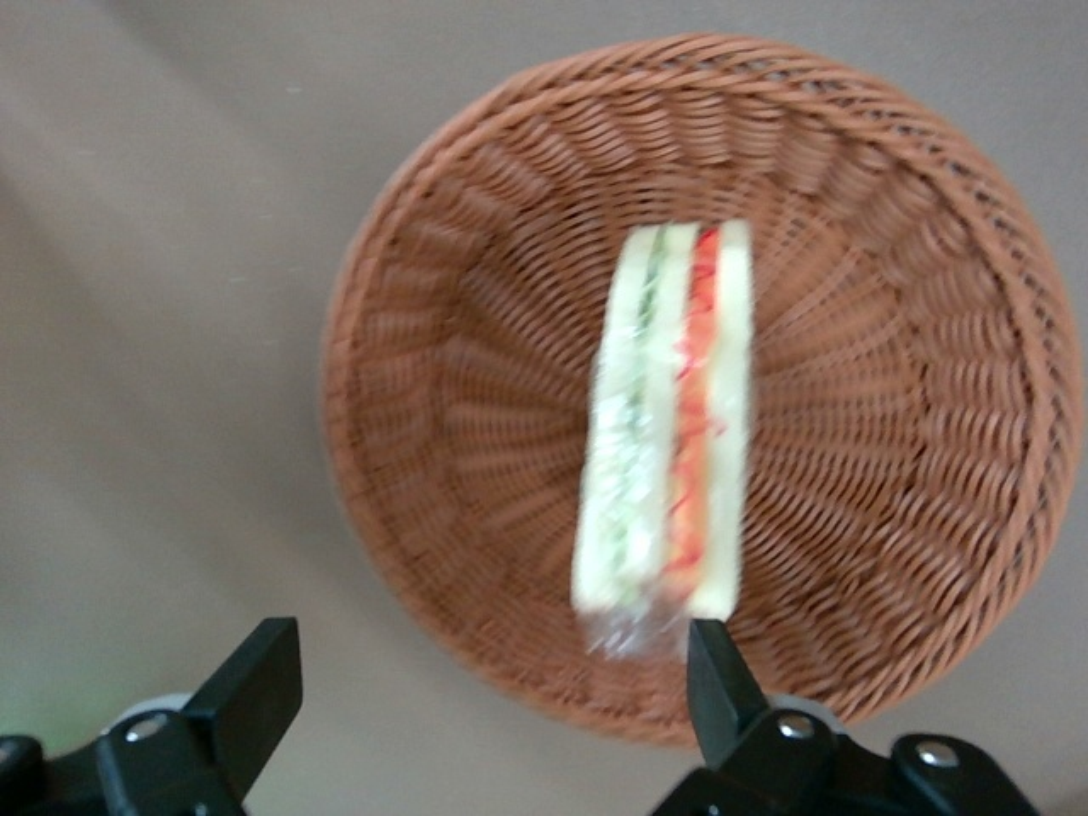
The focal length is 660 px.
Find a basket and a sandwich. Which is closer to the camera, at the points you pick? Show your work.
Basket: at (884, 257), depth: about 25.9 cm
Sandwich: at (667, 427), depth: about 21.5 cm
Depths: 21.5 < 25.9
Answer: sandwich
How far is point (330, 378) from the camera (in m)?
0.289
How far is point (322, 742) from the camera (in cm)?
43.2
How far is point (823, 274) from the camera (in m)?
0.270
